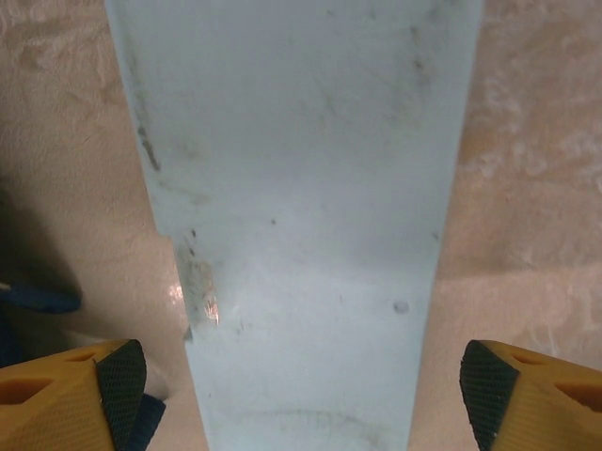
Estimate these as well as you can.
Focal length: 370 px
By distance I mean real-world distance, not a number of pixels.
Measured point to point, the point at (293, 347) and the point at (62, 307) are 8.1 cm apart.
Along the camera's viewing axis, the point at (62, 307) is 12.6 cm out.
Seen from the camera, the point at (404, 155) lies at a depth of 9.5 cm.
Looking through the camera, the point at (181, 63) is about 8.8 cm away.
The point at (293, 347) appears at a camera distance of 12.9 cm.
